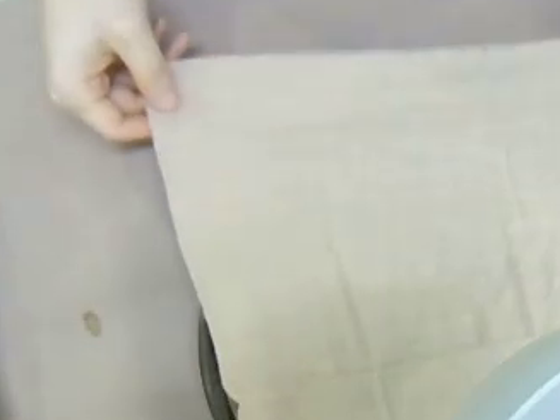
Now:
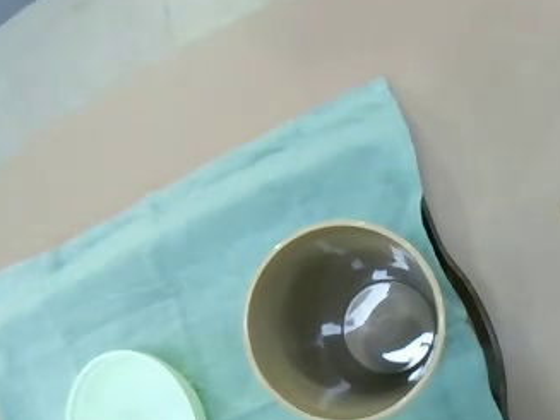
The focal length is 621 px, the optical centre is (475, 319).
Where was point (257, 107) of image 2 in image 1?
out of view
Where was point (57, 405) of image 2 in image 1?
out of view
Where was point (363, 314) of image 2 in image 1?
out of view
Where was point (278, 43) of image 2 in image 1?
out of view
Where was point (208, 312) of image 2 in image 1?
out of view
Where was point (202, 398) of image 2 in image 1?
out of view
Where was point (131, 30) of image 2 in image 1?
out of view
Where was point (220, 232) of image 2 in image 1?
out of view
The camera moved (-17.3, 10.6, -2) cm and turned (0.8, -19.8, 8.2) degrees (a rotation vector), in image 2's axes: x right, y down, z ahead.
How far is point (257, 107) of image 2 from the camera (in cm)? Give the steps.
Match in image 1: out of view, so can't triangulate
Depth ≈ 42.7 cm
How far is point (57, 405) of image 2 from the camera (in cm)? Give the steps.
Match in image 1: out of view, so can't triangulate
Depth ≈ 42.5 cm
